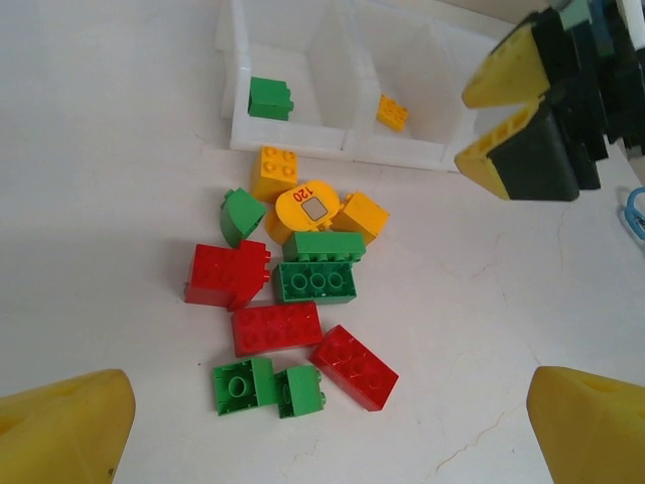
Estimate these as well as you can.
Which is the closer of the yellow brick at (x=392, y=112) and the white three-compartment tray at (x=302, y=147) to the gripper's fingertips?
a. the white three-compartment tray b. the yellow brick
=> a.
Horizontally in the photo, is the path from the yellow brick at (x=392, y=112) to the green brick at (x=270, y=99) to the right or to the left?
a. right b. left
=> b.
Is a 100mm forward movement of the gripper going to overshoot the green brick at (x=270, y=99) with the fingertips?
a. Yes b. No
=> b.
